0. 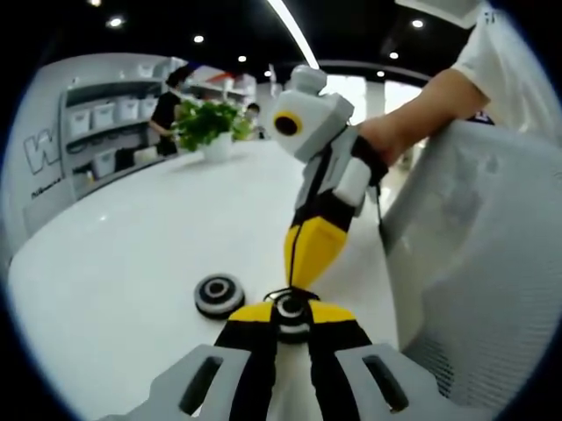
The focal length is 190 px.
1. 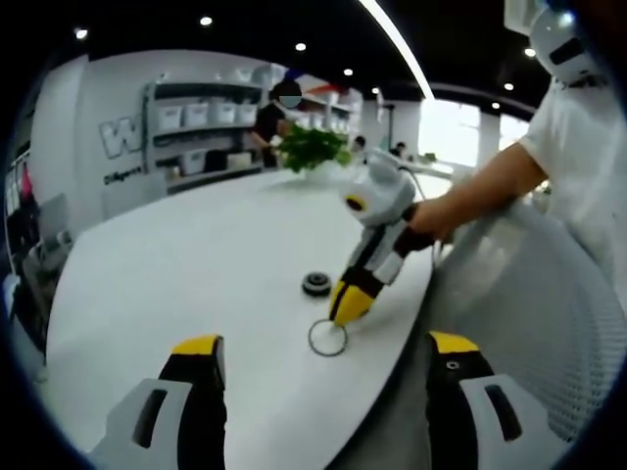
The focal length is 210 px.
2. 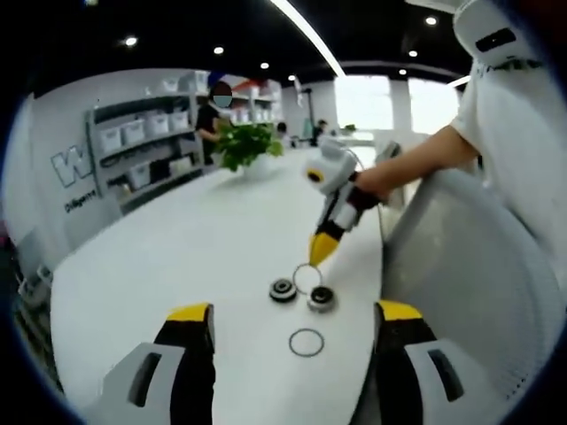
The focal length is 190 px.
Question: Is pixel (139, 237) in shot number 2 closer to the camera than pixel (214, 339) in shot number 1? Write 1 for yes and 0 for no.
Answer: 0

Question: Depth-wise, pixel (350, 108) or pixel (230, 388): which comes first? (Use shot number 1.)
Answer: pixel (230, 388)

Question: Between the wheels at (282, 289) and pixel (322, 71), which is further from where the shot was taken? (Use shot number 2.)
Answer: pixel (322, 71)

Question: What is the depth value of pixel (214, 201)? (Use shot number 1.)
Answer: about 29.9 inches

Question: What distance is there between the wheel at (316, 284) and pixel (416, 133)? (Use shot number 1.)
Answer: about 214.3 inches

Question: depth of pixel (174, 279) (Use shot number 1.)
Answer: about 12.1 inches

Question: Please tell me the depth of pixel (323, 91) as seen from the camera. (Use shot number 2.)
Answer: about 174.5 inches

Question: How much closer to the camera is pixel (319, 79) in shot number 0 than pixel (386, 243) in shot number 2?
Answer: 9.2 inches

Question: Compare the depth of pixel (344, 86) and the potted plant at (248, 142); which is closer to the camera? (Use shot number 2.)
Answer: the potted plant at (248, 142)

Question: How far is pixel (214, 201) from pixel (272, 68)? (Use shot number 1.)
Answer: about 99.2 inches

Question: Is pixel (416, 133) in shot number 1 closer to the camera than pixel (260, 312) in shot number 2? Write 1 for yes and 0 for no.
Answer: 0

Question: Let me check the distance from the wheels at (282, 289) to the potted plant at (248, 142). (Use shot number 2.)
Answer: about 28.8 inches

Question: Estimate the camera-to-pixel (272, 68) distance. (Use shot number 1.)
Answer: about 80.1 inches

